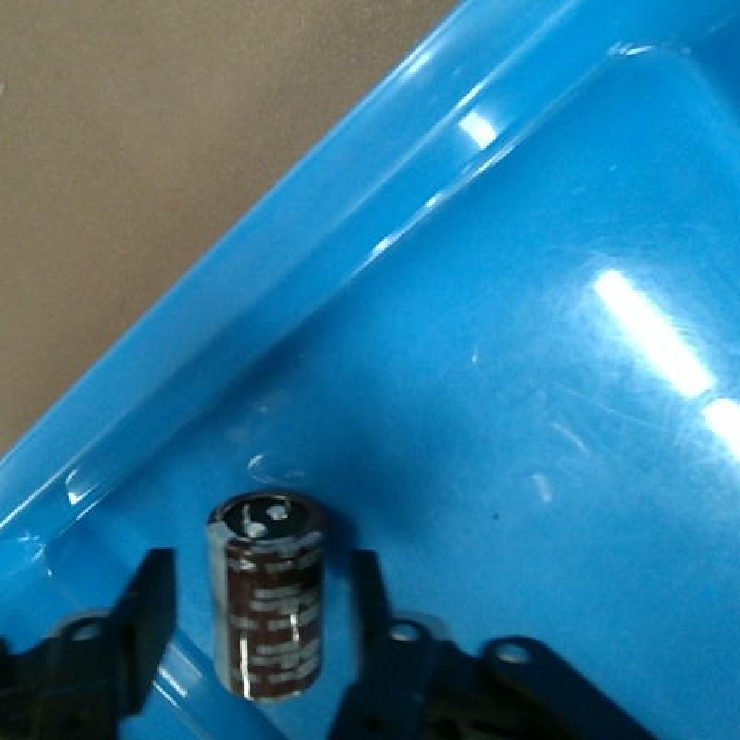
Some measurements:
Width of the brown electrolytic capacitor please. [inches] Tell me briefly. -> Somewhere near 1.1 in.
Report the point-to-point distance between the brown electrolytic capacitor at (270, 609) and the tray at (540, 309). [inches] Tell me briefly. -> Somewhere around 3.8 in.
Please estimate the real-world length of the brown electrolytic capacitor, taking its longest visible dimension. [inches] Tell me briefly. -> 2.1 in.
